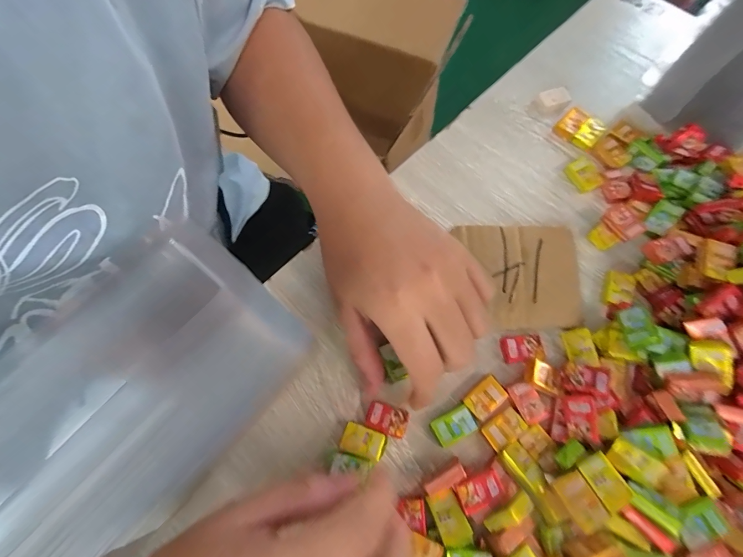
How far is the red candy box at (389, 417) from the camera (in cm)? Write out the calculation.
Opposite edges: (366, 411), (407, 426)
Physical size ≈ 2.8 cm
Size in pixels = √((407 - 366)² + (426 - 411)²) = 44 px
Focal length ≈ 360 px
Distance = focal length × physical size / size in pixels = 360 × 2.8 / 44 = 22.9 cm
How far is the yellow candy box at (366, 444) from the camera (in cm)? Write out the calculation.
Opposite edges: (341, 434), (385, 450)
Physical size ≈ 2.9 cm
Size in pixels = √((385 - 341)² + (450 - 434)²) = 47 px
Distance = focal length × physical size / size in pixels = 360 × 2.9 / 47 = 22.2 cm
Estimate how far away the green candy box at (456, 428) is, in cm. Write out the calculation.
Opposite edges: (435, 437), (472, 414)
Physical size ≈ 2.8 cm
Size in pixels = √((472 - 435)² + (437 - 414)²) = 44 px
Distance = focal length × physical size / size in pixels = 360 × 2.8 / 44 = 22.9 cm
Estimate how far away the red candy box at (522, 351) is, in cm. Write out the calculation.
Opposite edges: (500, 351), (542, 345)
Physical size ≈ 2.9 cm
Size in pixels = √((542 - 500)² + (351 - 345)²) = 42 px
Distance = focal length × physical size / size in pixels = 360 × 2.9 / 42 = 24.9 cm
